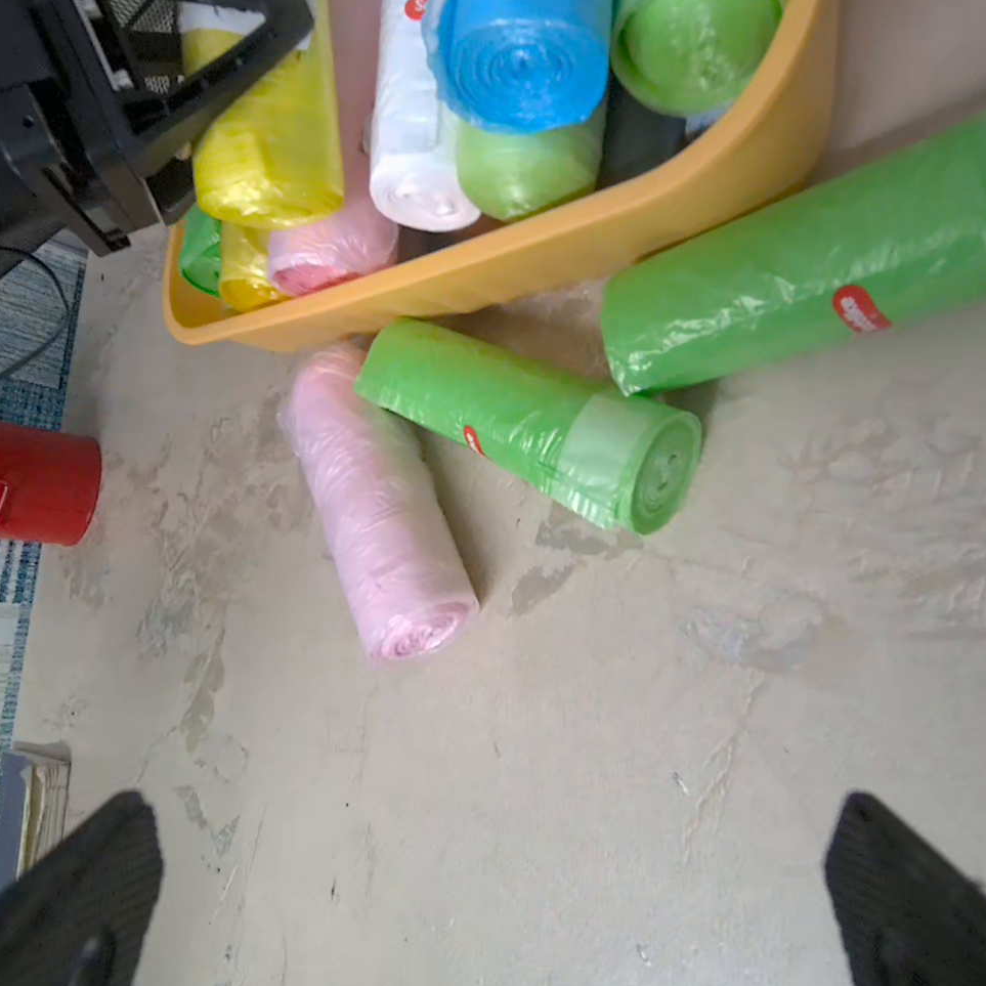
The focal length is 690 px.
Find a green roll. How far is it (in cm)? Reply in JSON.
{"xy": [602, 451], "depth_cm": 23.0}
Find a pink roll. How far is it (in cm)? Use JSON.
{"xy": [397, 562], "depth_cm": 28.4}
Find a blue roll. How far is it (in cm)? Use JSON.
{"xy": [527, 11], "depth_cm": 17.2}
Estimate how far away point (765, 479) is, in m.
0.23
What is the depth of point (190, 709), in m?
0.44
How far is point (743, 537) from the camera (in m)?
0.23
